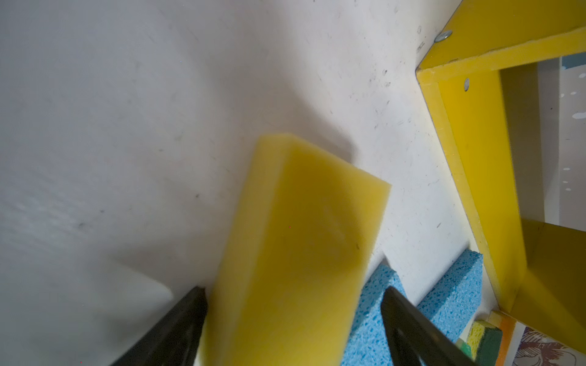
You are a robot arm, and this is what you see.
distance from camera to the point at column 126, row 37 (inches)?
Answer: 2.8
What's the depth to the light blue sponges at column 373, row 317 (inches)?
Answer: 5.9
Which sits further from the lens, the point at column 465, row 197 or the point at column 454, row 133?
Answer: point at column 465, row 197
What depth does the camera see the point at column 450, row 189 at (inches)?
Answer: 8.4
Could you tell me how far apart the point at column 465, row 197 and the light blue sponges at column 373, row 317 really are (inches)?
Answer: 6.5
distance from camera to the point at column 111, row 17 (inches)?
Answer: 2.7
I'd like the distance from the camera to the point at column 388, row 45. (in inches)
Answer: 5.4
